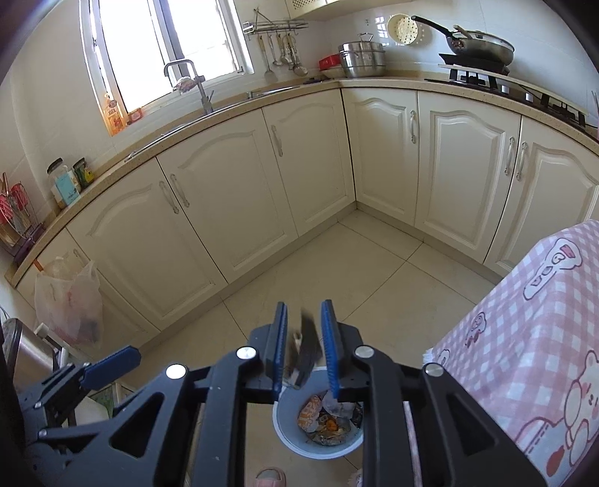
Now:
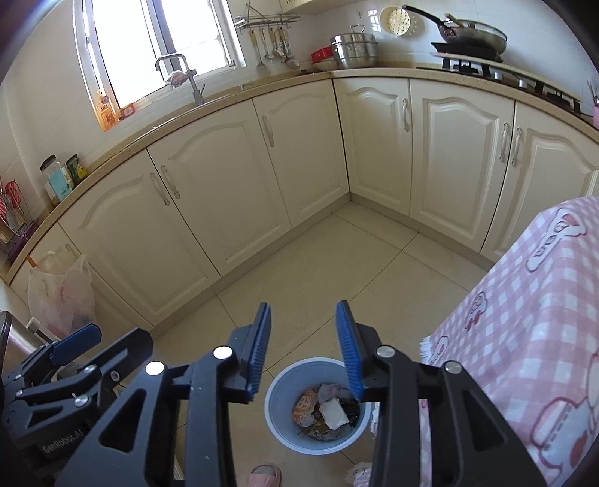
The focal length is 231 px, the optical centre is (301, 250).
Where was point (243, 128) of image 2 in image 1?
[252, 138]
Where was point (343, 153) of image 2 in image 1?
[350, 163]
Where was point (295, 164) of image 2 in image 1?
[303, 173]
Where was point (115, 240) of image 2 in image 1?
[124, 246]
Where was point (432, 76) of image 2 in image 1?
[439, 88]
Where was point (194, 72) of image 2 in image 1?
[202, 78]
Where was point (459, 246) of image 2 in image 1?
[462, 257]
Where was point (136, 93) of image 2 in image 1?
[144, 98]
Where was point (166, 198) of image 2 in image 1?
[175, 206]
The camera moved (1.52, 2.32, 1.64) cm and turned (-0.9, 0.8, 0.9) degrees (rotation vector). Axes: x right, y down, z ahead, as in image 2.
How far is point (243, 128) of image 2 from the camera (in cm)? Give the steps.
In image 1: (252, 138)
Lens distortion: too large to triangulate
Depth by eye ≈ 75.9 cm
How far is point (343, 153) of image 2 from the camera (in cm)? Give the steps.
In image 1: (350, 163)
Lens distortion: too large to triangulate
Depth by eye ≈ 114.4 cm
